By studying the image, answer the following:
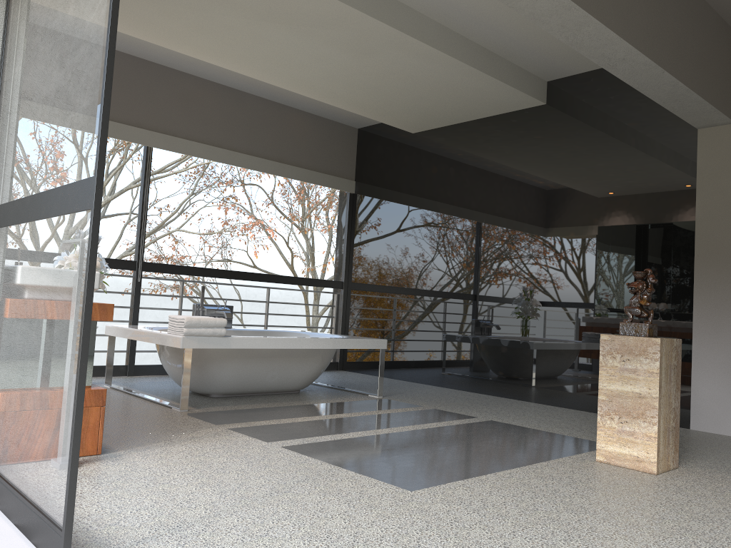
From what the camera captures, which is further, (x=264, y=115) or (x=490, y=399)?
(x=264, y=115)

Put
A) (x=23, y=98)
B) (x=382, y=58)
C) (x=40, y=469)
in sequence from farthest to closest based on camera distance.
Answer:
(x=382, y=58), (x=23, y=98), (x=40, y=469)

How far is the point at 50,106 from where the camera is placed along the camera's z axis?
3706mm

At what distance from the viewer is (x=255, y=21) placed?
4586mm

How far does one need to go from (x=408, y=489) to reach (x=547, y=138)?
414 centimetres

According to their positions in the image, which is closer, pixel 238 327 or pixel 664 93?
pixel 664 93

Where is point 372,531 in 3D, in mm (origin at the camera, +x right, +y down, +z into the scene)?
(25, 899, 2154)

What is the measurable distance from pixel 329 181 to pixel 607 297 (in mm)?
3559

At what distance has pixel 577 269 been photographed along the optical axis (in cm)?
557

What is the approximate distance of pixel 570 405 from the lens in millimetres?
5501

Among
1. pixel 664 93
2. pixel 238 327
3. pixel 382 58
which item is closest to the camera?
pixel 664 93

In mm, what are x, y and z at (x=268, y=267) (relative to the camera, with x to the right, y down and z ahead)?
(-1338, 4, 8757)

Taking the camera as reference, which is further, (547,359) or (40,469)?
(547,359)

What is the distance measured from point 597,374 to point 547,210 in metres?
1.54

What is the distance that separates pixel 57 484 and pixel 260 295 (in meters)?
6.28

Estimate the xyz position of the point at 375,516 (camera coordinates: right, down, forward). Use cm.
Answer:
(4, 91, 232)

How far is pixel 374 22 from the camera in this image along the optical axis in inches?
177

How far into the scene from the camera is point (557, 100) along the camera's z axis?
5.87m

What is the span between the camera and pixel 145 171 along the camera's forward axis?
603 centimetres

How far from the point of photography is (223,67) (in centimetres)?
552

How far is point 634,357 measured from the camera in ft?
11.0

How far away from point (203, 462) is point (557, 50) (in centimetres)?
427

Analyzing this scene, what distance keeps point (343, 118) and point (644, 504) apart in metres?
5.76
